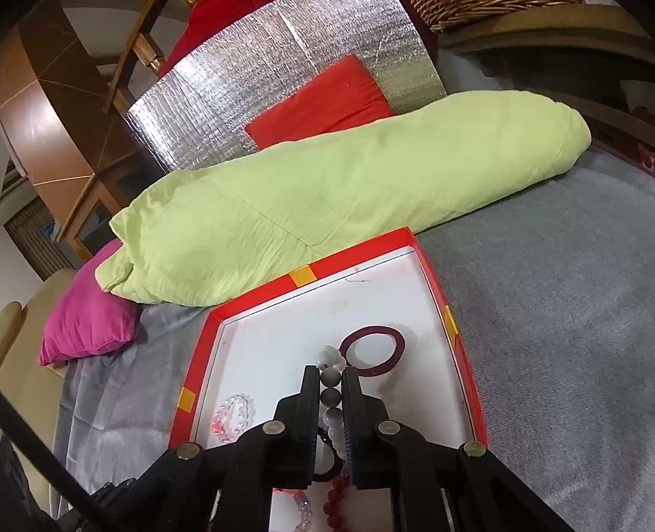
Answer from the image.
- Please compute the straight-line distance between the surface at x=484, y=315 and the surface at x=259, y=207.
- 27.9 cm
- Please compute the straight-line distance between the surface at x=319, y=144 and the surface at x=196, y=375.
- 32.3 cm
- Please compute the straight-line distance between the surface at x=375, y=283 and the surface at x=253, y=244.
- 17.5 cm
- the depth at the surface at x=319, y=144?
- 34.3 cm
